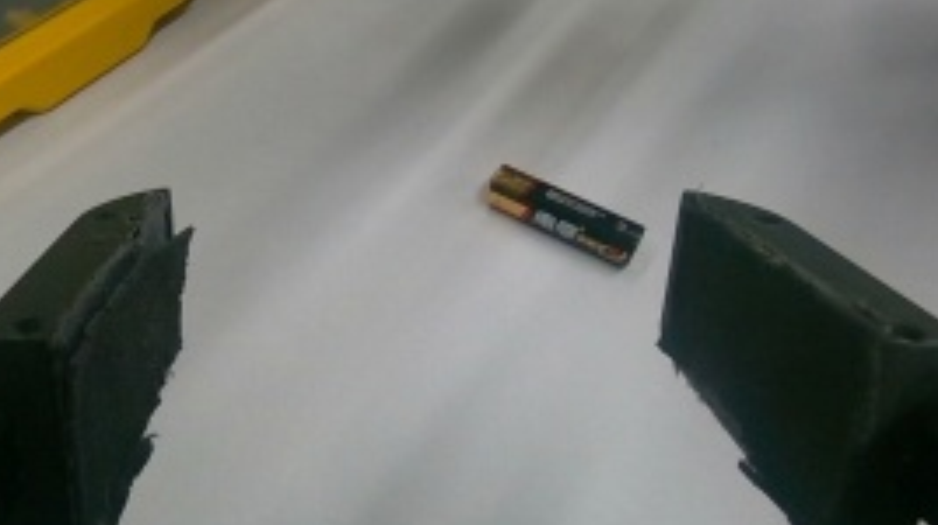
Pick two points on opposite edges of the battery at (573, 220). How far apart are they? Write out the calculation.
Actual span ≈ 5.0 cm
Opposite edges: (488, 180), (633, 248)
Span in pixels = √((633 - 488)² + (248 - 180)²) = 160 px
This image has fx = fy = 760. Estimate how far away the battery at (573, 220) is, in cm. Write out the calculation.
Distance from the camera = focal length × actual span / span in pixels = 760 × 5.0 / 160 = 23.8 cm
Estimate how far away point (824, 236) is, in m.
0.251
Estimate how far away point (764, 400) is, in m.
0.083
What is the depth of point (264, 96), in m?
0.289
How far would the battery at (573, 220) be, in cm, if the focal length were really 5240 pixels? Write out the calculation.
Distance from the camera = focal length × actual span / span in pixels = 5240 × 5.0 / 160 = 163.8 cm
